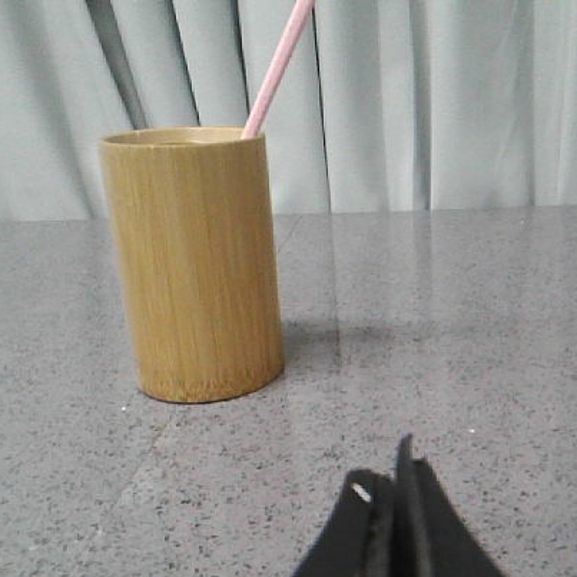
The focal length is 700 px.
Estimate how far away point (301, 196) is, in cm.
76.8
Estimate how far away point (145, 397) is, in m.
0.377
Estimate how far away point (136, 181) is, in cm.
32.6
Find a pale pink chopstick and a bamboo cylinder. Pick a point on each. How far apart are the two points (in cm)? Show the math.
Pale pink chopstick: pixel (277, 65), depth ~ 34.2 cm
Bamboo cylinder: pixel (195, 265), depth ~ 34.0 cm
Difference in the image plane ~ 10.4 cm
Depth difference = 34.2 - 34.0 = 0.2 cm
Distance = sqrt(difference in the image plane**2 + depth difference**2) = sqrt(10.4**2 + 0.2**2) = 10.4 cm
